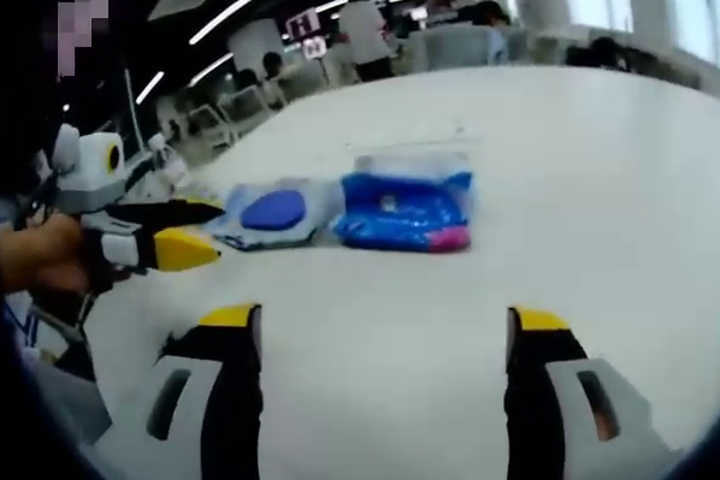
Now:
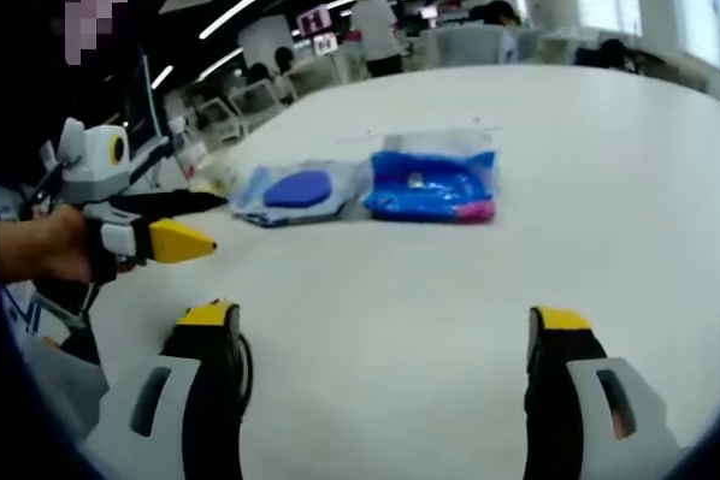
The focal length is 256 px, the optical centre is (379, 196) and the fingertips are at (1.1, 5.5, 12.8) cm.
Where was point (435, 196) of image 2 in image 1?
[408, 221]
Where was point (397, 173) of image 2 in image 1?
[370, 196]
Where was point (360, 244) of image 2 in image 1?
[333, 270]
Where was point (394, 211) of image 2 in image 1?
[365, 237]
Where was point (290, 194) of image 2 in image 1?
[265, 216]
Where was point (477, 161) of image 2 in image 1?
[452, 183]
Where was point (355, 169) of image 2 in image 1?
[329, 189]
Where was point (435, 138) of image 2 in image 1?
[409, 159]
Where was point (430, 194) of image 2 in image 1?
[403, 218]
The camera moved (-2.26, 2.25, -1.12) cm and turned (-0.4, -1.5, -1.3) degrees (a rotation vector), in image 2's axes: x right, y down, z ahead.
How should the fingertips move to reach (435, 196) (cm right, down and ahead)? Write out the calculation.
Same point in image 1: (408, 221)
Lens distortion: small
Without the rotation = (408, 221) rotated by (0.4, 1.5, 1.3) degrees = (414, 220)
Parallax in y = 220 - 196 = 24 px
Pixels from centre = 220 - 196 = 24 px
Depth = (focal length * move down - pixels from centre * move ahead) / parallax = (256 * 2.25 - 24 * (-1.12)) / 24 = (576 - (-26.88)) / 24 = 602.88 / 24 = 25.1 cm
Right of the camera = (x - centre x) * depth / focal length = (435 - 379) * 25.1 / 256 = 5.5 cm
Down from the camera = (y - centre y) * depth / focal length = (196 - 196) * 25.1 / 256 = 0.0 cm
From the fingertips = (right, down, depth) - fingertips = (5.5, 0.0, 25.1) - (1.1, 5.5, 12.8) = (4.4, -5.5, 12.3) cm
Would the fingertips close on that exact spot? no
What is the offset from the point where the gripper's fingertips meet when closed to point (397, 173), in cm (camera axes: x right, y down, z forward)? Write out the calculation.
Same point in image 1: (370, 196)
Lens distortion: small
Without the rotation = (370, 196) rotated by (0.4, 1.5, 1.3) degrees = (377, 194)
Parallax in y = 194 - 173 = 21 px
Pixels from centre = 194 - 196 = -2 px
Depth = (focal length * move down - pixels from centre * move ahead) / parallax = (256 * 2.25 - (-2) * (-1.12)) / 21 = (576 - 2.24) / 21 = 573.76 / 21 = 27.3 cm
Right of the camera = (x - centre x) * depth / focal length = (397 - 379) * 27.3 / 256 = 1.9 cm
Down from the camera = (y - centre y) * depth / focal length = (173 - 196) * 27.3 / 256 = -2.5 cm
From the fingertips = (right, down, depth) - fingertips = (1.9, -2.5, 27.3) - (1.1, 5.5, 12.8) = (0.8, -8.0, 14.5) cm
Would the fingertips close on that exact spot? no
